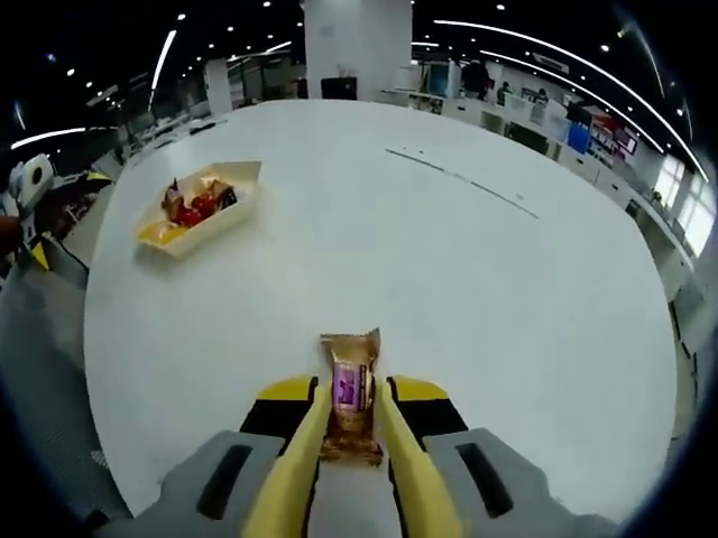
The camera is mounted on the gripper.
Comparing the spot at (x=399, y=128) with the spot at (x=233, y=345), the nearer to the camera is the spot at (x=233, y=345).
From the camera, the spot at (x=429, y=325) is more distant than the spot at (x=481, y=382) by 32 millimeters.
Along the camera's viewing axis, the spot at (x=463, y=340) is 156 millimeters out.
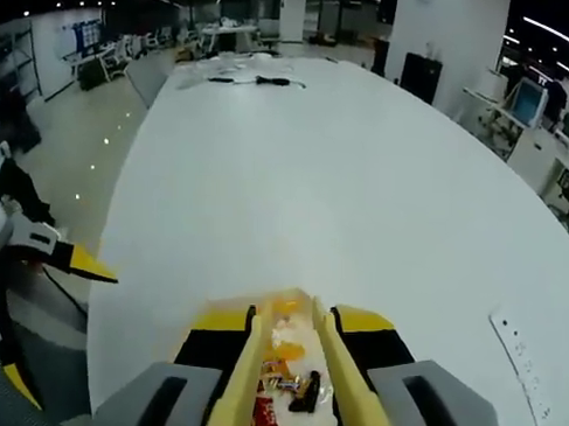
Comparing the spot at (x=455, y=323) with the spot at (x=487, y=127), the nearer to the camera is the spot at (x=455, y=323).
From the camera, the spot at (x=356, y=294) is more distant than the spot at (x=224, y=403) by 266 millimeters.
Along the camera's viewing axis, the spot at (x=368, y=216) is 418 millimeters out.
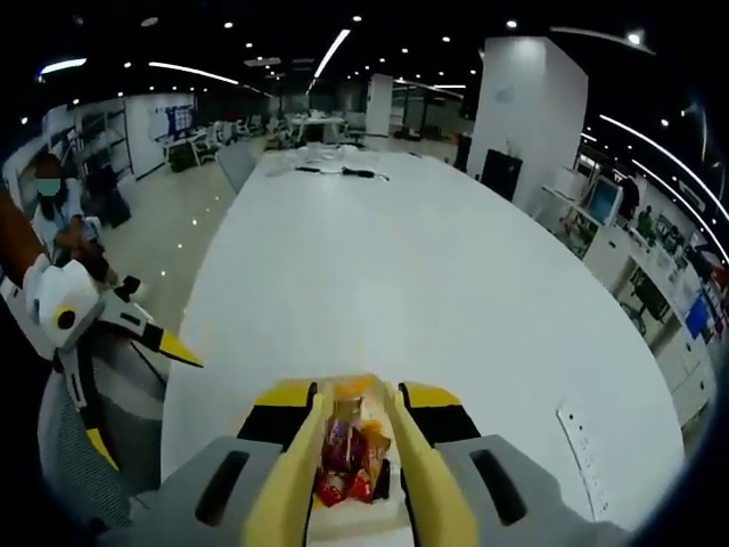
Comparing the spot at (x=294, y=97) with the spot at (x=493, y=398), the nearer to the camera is the spot at (x=493, y=398).
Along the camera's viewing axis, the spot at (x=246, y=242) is 544 millimeters out.
